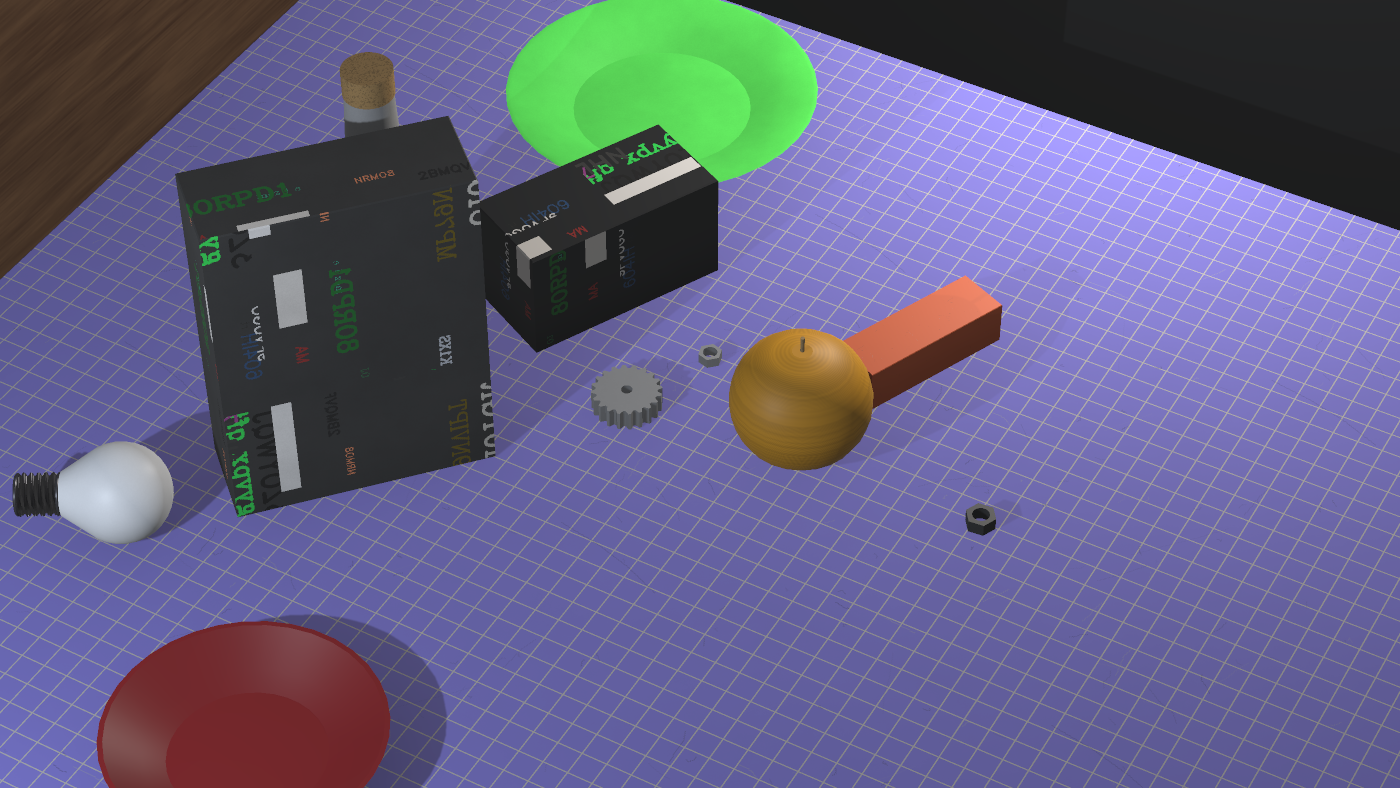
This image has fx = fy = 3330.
The segment joining the gear at <626, 397> and the plate at <664, 78> has a length of 0.31 meters.
The segment joining the bulb at <103, 493> and the nut at <710, 351> has a length of 0.38 meters.
The segment joining the point at <1026, 772> and the point at <1144, 153> has a length of 0.53 meters.
The segment joining the point at <497, 289> and the point at <1141, 742> has a length of 0.50 meters.
The segment joining the point at <635, 27> and the point at <256, 521> has a length of 0.50 meters.
The depth of the nut at <710, 351> is 2.03 meters.
The camera is separated from the plate at <664, 78> by 2.21 meters.
The bulb at <103, 493> is at a depth of 1.87 meters.
